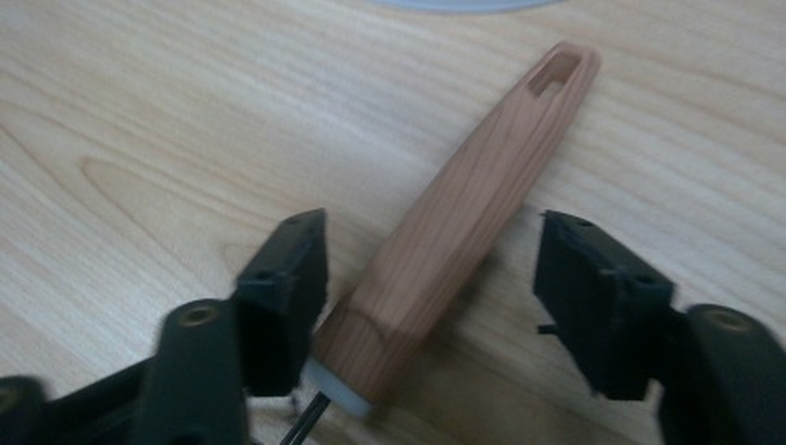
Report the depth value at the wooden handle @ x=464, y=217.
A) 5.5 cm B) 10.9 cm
B
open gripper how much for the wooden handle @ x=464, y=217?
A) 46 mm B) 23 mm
B
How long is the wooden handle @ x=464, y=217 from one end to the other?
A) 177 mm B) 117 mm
B
